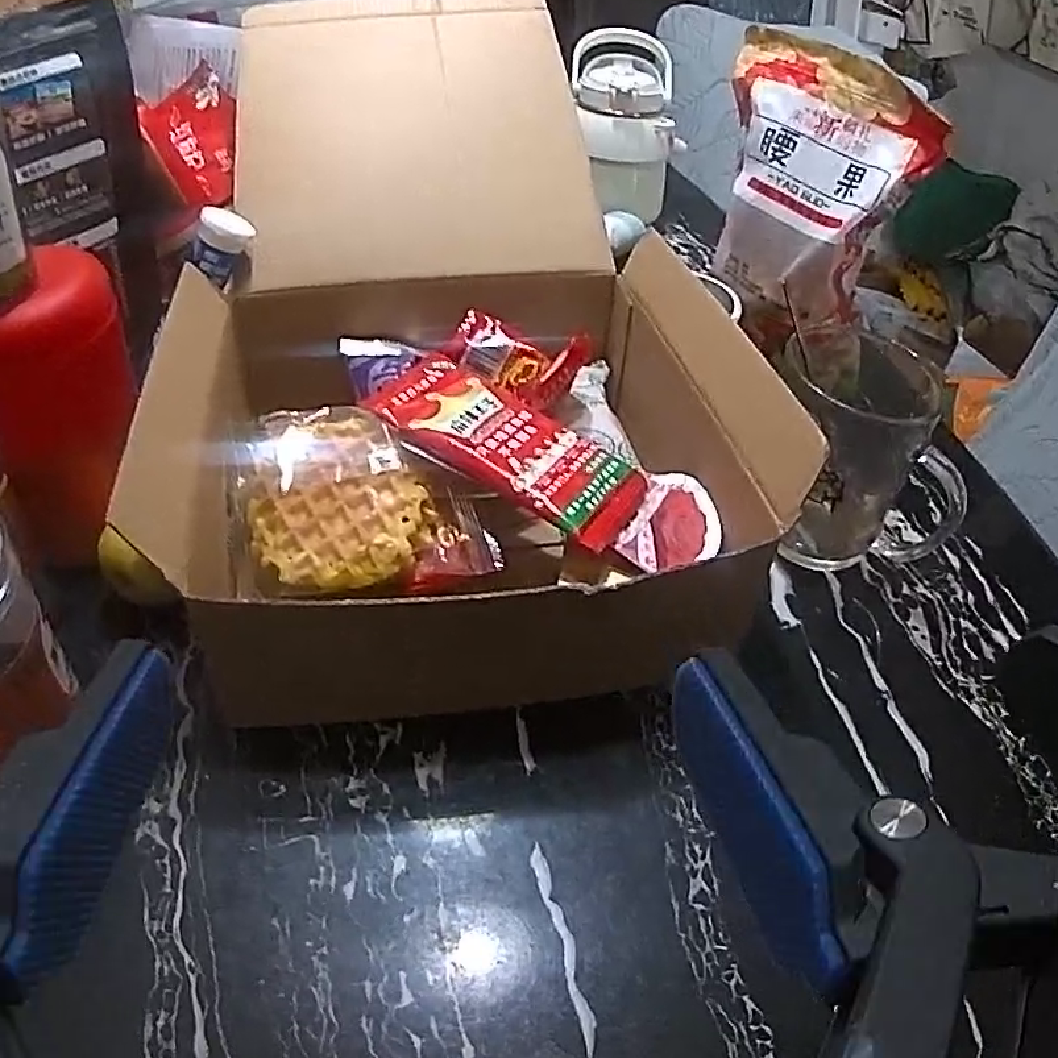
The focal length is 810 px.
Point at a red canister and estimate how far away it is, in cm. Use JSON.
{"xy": [49, 369], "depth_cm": 34.0}
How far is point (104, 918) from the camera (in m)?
0.258
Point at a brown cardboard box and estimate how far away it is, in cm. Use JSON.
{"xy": [415, 185], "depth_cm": 49.1}
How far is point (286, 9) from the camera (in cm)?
53.9
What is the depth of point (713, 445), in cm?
36.6
